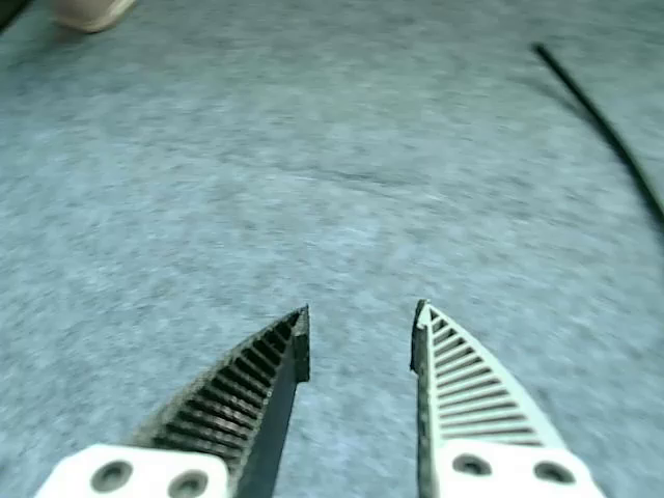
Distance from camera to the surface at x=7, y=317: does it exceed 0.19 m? yes
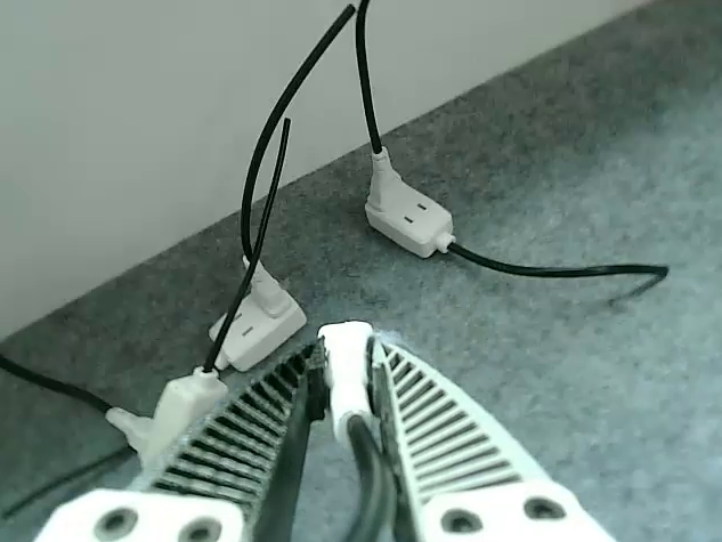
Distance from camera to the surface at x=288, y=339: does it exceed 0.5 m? no
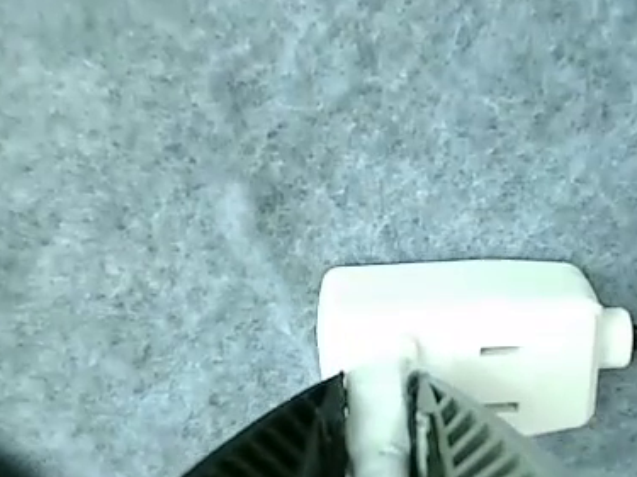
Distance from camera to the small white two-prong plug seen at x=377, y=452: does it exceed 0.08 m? yes
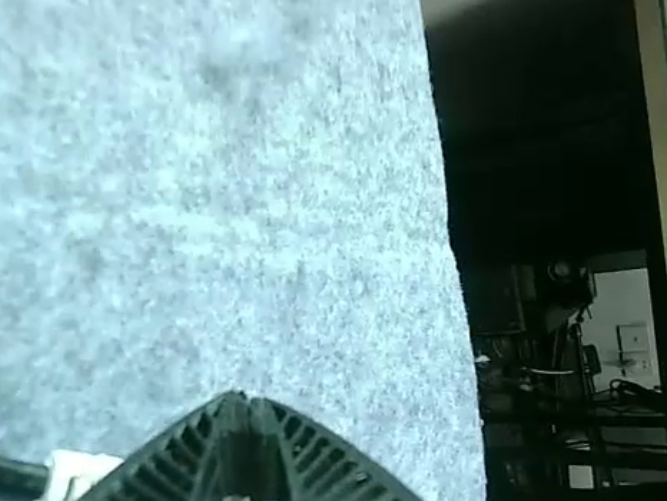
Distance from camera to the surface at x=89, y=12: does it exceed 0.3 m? no
